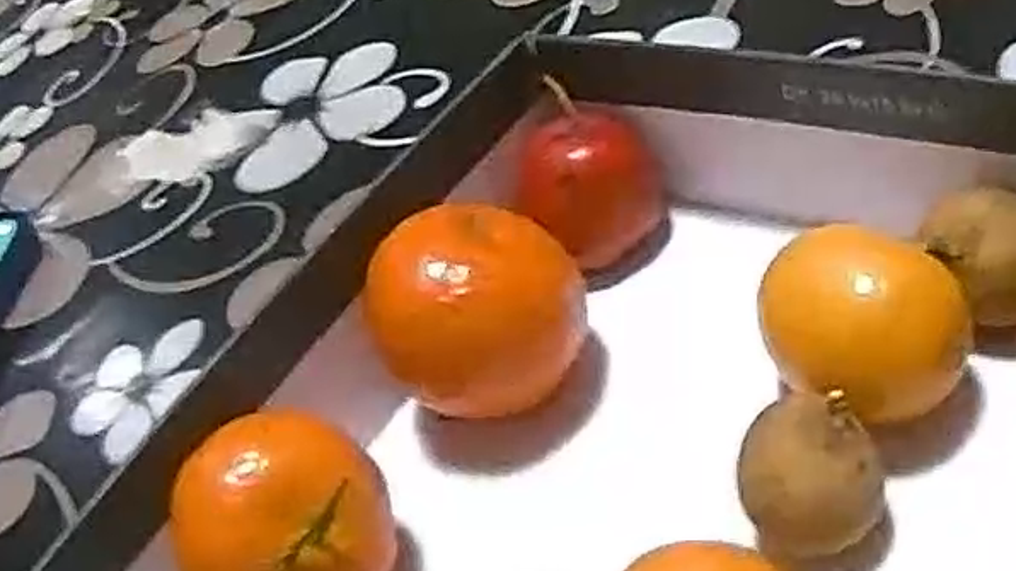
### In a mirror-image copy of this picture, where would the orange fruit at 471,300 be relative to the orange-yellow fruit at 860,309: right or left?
Right.

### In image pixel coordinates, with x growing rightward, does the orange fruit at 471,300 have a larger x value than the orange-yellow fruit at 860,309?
No.

